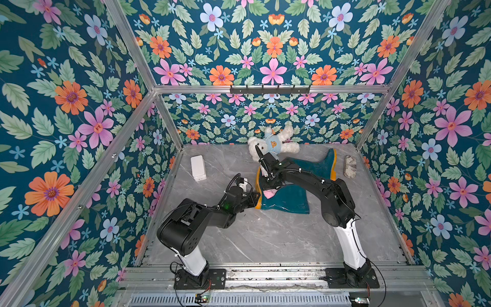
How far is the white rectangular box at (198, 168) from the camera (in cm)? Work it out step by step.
Endpoints: (196, 155), (200, 181)
Actual span ≈ 15.5 cm
Apparent span = √((200 − 196)² + (181 − 155)²) = 26 px
Focal length ≈ 190 px
Distance from the camera = focal length × actual span ÷ apparent span = 190 × 15.5 ÷ 26 = 113.3 cm
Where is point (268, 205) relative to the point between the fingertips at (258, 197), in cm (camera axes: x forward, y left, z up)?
-3.0, -4.6, -3.3
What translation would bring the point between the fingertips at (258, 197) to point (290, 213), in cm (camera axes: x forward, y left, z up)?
-0.6, -16.0, -7.8
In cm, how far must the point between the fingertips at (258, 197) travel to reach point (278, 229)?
17.9
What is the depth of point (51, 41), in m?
0.515
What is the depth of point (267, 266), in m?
0.792
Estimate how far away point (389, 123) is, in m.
0.993
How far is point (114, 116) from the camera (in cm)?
72.5
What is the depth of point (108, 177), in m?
0.705
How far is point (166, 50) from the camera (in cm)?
82.4
